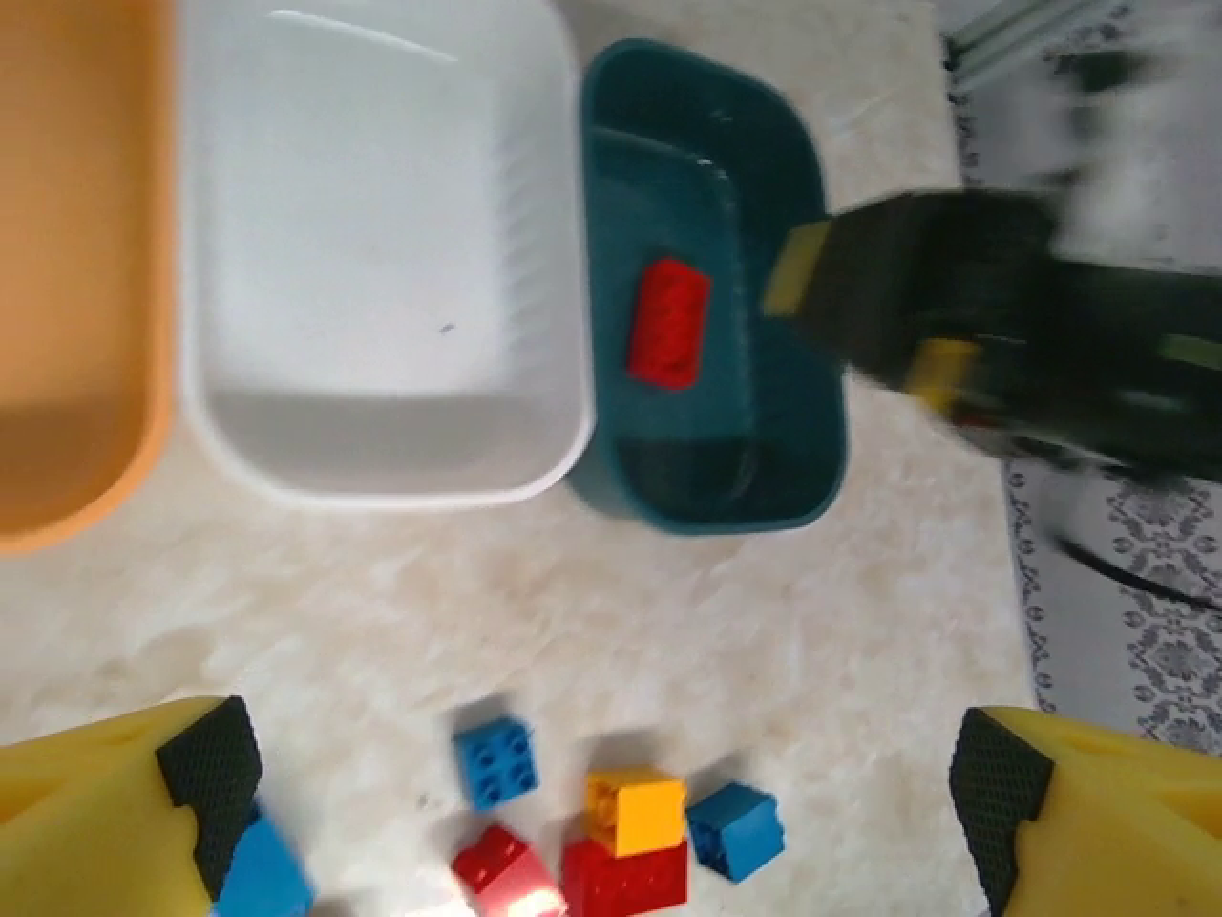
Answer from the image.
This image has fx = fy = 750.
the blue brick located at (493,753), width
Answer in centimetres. Approximately 3.2 cm.
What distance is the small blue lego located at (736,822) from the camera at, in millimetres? I'd estimate 391 mm.
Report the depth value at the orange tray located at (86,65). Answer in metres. 0.297 m or so.
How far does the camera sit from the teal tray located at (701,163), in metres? About 0.458 m from the camera.
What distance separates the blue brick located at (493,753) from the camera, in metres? Around 0.336 m.
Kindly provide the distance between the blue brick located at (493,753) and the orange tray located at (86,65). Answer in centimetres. They're about 33.1 cm apart.
